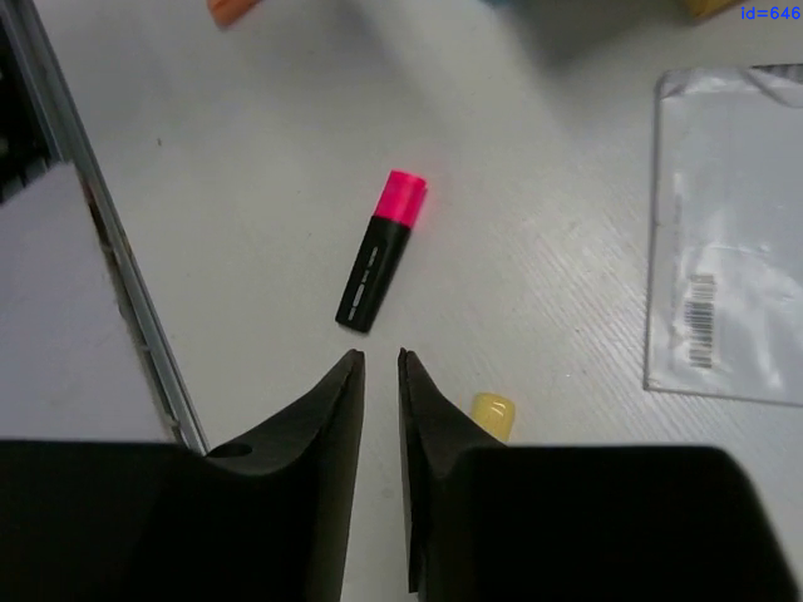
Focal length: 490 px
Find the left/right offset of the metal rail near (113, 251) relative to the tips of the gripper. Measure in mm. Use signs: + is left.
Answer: 228
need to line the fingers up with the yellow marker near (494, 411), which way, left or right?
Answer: right
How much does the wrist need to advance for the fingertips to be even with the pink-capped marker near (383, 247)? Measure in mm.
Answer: 144
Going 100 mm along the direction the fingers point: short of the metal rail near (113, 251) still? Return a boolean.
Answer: true
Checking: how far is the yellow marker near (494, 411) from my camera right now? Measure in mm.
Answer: 273
